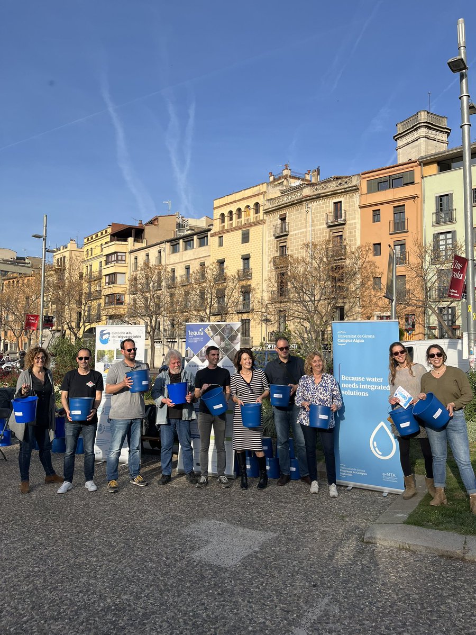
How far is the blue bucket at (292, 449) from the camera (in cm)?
785.9
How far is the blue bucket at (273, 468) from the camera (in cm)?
760.5
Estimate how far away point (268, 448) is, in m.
7.660
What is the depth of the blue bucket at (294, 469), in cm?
755.1
